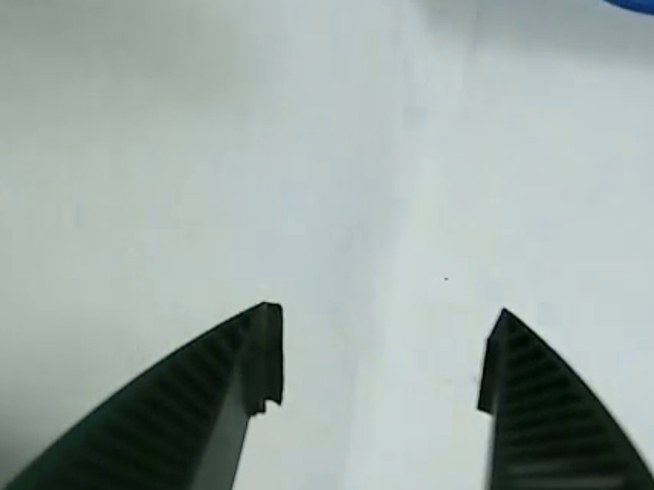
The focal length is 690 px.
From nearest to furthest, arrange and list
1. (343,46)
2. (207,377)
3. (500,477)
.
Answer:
(500,477)
(207,377)
(343,46)

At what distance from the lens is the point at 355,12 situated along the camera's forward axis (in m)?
0.20

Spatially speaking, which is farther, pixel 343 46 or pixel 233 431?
pixel 343 46

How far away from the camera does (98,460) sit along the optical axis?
90 millimetres

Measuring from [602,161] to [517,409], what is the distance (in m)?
0.13

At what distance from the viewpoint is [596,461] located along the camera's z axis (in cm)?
9.1

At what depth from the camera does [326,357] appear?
0.745 ft

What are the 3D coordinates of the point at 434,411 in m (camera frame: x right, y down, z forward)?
(0.036, 0.056, 0.234)

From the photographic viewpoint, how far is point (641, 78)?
0.668 feet

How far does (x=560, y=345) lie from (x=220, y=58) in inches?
5.56

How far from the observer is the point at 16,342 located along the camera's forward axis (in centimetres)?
22.3

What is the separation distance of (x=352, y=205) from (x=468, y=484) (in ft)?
0.36

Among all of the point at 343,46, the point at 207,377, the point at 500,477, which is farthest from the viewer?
the point at 343,46

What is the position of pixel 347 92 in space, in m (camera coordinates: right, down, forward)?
(0.006, -0.045, 0.202)

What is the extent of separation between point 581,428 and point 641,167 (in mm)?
138

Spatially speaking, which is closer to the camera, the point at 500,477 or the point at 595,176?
the point at 500,477

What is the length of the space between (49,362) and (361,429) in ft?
0.34

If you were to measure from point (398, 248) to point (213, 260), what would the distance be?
0.06m

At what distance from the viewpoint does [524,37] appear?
19.9 centimetres

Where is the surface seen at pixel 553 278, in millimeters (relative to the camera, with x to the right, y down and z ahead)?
(72, 11, 221)

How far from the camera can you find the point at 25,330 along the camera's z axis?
0.22m

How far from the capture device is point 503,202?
0.699 feet

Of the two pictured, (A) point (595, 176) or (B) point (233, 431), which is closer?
(B) point (233, 431)
